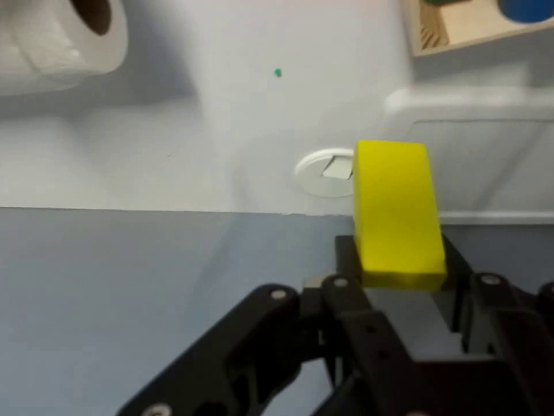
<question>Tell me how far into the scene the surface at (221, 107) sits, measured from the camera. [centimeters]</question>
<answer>approx. 35.0 centimeters</answer>
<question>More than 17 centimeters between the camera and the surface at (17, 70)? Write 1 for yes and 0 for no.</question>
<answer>1</answer>
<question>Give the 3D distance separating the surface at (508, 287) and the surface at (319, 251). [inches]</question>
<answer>approx. 13.9 inches</answer>
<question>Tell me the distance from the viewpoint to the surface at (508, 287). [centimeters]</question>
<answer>approx. 11.8 centimeters</answer>
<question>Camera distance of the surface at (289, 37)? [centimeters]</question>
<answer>approx. 28.8 centimeters</answer>
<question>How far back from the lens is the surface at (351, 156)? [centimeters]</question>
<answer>approx. 39.2 centimeters</answer>
